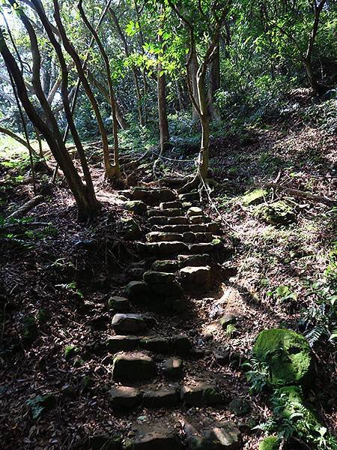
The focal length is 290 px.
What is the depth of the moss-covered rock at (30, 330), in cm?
325.6
